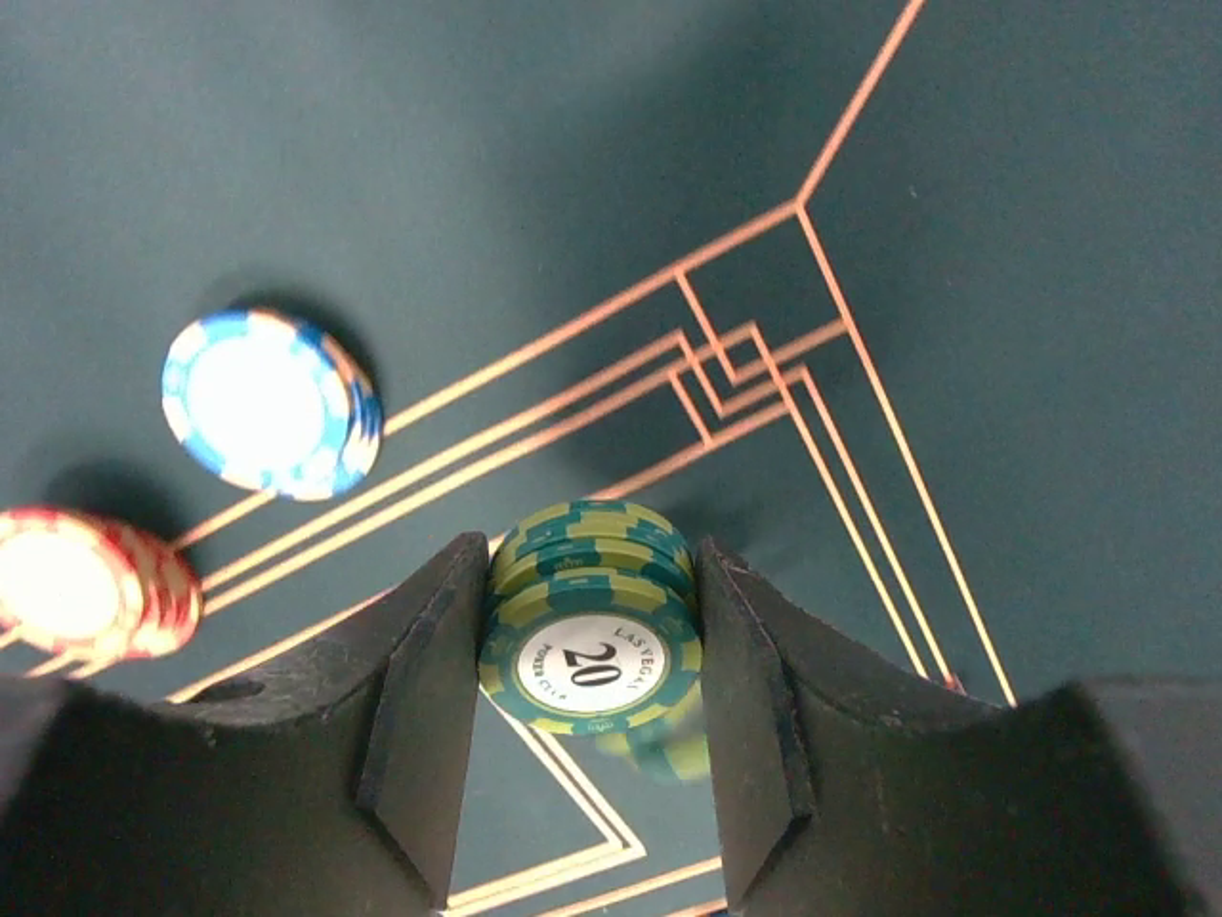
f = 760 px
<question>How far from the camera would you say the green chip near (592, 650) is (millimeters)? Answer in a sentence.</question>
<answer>From where the picture was taken, the green chip near (592, 650) is about 127 mm away.</answer>
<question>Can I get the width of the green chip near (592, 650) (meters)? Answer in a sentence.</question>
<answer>The breadth of the green chip near (592, 650) is about 0.037 m.</answer>
